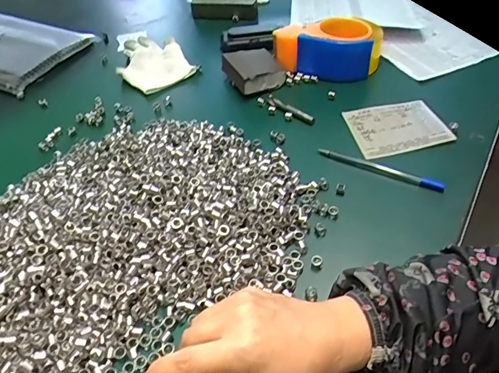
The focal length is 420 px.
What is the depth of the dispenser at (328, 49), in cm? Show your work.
Edge pixels: (274, 49), (380, 49)
Physical size across the view: about 14.5 cm
Size in pixels = 380 - 274 = 106 px
Distance = focal length * physical size / size in pixels = 420 * 14.5 / 106 = 57.5 cm
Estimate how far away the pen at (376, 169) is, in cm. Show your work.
Edge pixels: (317, 151), (444, 188)
Physical size across the view: about 14.5 cm
Size in pixels = sqrt((444 - 317)^2 + (188 - 151)^2) = 132 px
Distance = focal length * physical size / size in pixels = 420 * 14.5 / 132 = 46.1 cm
